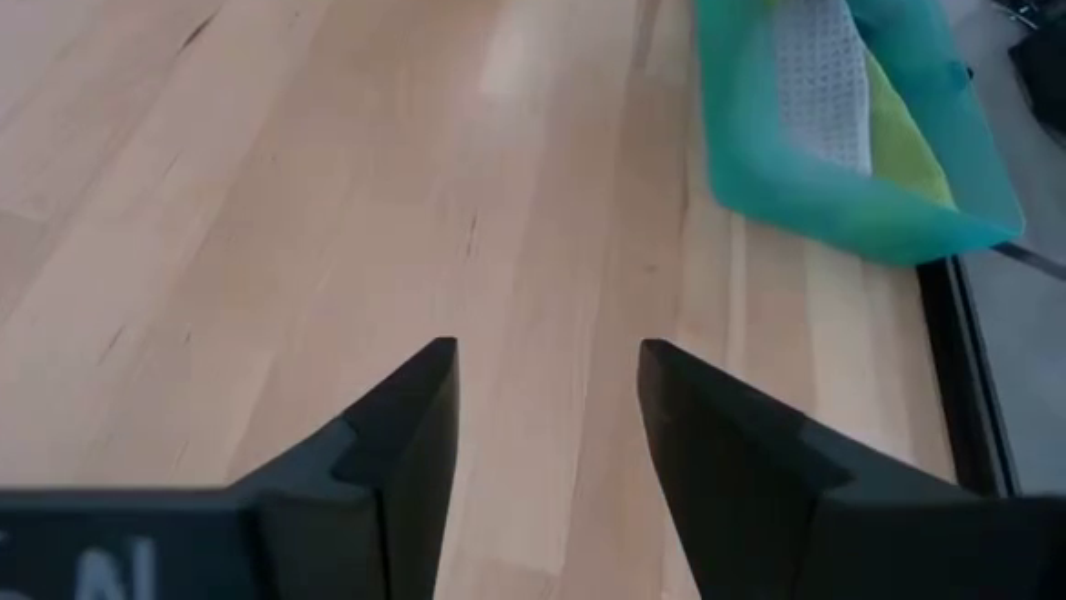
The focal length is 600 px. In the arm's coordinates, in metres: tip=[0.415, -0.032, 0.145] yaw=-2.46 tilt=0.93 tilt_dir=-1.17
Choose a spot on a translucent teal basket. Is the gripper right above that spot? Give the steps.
Translucent teal basket: at (853, 210)
Spot straight below the gripper: (369, 500)
Offset right in the image ≈ 0.272 m
Offset up in the image ≈ 0.178 m
Image right, in the arm's axes = (cos(yaw), sin(yaw)) = (cos(-2.46), sin(-2.46)) = (-0.777, -0.630)
Image up, in the arm's axes = (-sin(yaw), cos(yaw)) = (0.630, -0.777)
Move = offset right * image right + offset up * image up = 0.272 * (-0.777, -0.630) + 0.178 * (0.630, -0.777) = (-0.099, -0.310) m
New position = tip + move = (0.415, -0.032) + (-0.099, -0.310) = (0.316, -0.342) m
Length of the move = sqrt((-0.099)^2 + (-0.310)^2) = 0.325 m
Lined up (within 0.02 m)? 0.325 >= 0.02, so no
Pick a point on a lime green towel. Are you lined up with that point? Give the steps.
Lime green towel: at (906, 163)
Spot straight below the gripper: (369, 500)
Offset right in the image ≈ 0.320 m
Offset up in the image ≈ 0.218 m
Image right, in the arm's axes = (cos(yaw), sin(yaw)) = (cos(-2.46), sin(-2.46)) = (-0.777, -0.630)
Image up, in the arm's axes = (-sin(yaw), cos(yaw)) = (0.630, -0.777)
Move = offset right * image right + offset up * image up = 0.320 * (-0.777, -0.630) + 0.218 * (0.630, -0.777) = (-0.111, -0.371) m
New position = tip + move = (0.415, -0.032) + (-0.111, -0.371) = (0.304, -0.403) m
Length of the move = sqrt((-0.111)^2 + (-0.371)^2) = 0.387 m
Lined up (within 0.02 m)? 0.387 >= 0.02, so no
